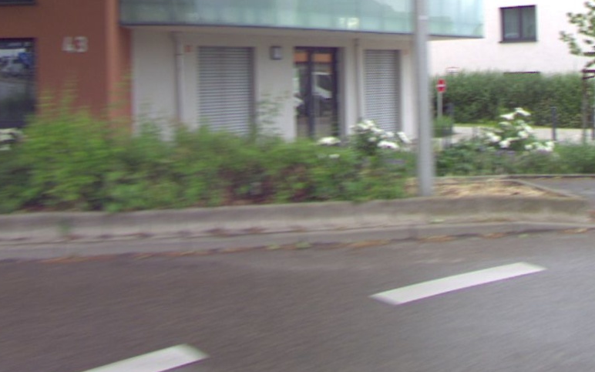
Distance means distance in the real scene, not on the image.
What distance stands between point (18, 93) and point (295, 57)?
6359 millimetres

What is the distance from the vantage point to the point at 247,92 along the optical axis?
57.4ft

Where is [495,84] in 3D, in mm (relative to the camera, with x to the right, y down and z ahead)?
(8159, -4015, 31422)

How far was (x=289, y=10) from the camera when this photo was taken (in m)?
15.1

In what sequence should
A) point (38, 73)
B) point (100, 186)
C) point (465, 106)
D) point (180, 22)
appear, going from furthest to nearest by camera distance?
point (465, 106)
point (180, 22)
point (38, 73)
point (100, 186)

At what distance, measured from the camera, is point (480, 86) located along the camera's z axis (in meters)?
31.8

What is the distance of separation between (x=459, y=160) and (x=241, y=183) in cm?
472

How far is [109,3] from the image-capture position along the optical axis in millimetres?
12490

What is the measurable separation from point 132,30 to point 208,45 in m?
2.12

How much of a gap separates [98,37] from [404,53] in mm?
11275

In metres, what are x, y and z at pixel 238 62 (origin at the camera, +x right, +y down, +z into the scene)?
(-1.35, -2.68, 17.21)

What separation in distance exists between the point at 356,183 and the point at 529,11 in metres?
29.1

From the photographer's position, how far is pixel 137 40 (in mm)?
14889

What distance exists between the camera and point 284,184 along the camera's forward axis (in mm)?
7634

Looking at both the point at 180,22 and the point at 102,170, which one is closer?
the point at 102,170

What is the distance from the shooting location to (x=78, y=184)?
6609mm

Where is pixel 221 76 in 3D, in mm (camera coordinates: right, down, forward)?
(-1698, -2327, 16831)

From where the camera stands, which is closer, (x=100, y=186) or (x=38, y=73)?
(x=100, y=186)

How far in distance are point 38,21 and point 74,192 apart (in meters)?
6.85

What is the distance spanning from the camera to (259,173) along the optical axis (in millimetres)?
7585

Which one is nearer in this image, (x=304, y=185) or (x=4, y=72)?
(x=304, y=185)

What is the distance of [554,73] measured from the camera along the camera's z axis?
32870 millimetres

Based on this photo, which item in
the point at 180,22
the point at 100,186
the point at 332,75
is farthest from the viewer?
the point at 332,75
